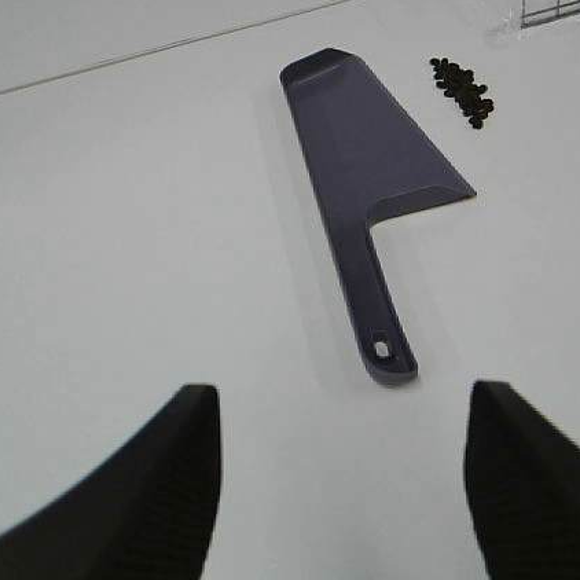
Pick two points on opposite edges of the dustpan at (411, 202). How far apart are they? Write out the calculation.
Actual size ≈ 11.5 cm
Opposite edges: (324, 228), (469, 185)
Size in the image = sqrt((469 - 324)^2 + (228 - 185)^2) = 151 px
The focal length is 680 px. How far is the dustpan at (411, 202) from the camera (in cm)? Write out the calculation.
Distance from the camera = focal length * actual size / size in the image = 680 * 11.5 / 151 = 51.8 cm
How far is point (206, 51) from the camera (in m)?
0.681
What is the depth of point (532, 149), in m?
0.537
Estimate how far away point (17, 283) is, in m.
0.502
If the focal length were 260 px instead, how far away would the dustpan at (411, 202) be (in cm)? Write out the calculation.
Distance from the camera = focal length * actual size / size in the image = 260 * 11.5 / 151 = 19.8 cm
